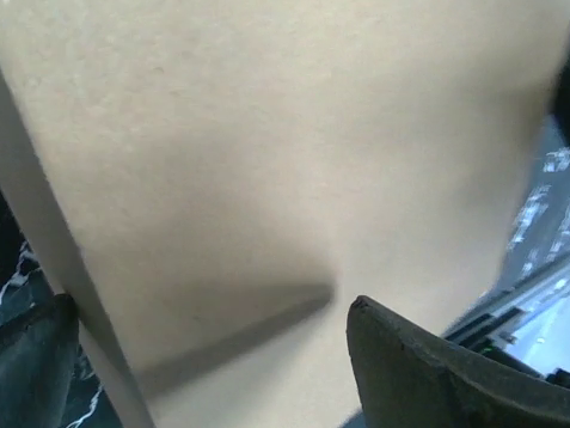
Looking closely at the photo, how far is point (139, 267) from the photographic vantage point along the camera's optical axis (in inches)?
4.05

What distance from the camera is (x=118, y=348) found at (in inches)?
4.36

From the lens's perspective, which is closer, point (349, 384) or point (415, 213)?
point (415, 213)

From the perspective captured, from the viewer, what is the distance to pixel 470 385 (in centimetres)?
8.4

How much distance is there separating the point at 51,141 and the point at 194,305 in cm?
5.3

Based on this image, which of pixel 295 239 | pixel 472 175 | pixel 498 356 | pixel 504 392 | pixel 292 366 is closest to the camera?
pixel 504 392

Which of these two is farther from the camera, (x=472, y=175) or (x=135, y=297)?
(x=472, y=175)

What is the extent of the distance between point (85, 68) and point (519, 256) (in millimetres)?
506

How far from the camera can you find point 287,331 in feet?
0.492

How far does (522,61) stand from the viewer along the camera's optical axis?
177mm

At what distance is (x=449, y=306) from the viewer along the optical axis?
23.1cm

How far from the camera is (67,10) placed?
0.241 feet

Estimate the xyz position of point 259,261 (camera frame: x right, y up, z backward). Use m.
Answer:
(-0.007, -0.012, -0.128)

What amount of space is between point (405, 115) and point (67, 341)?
10.7cm

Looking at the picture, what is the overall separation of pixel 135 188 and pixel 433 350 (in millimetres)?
65

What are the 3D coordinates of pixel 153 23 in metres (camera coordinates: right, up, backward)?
(-0.022, 0.031, -0.084)

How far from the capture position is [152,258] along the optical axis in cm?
10.4

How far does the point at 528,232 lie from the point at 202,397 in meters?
0.437

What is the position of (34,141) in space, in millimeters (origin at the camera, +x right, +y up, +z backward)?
(-40, 12, -78)

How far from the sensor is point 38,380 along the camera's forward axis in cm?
10.8

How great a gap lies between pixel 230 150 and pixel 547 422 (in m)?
0.071

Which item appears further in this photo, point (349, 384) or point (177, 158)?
point (349, 384)

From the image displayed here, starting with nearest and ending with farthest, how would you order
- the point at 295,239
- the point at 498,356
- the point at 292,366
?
the point at 295,239
the point at 292,366
the point at 498,356
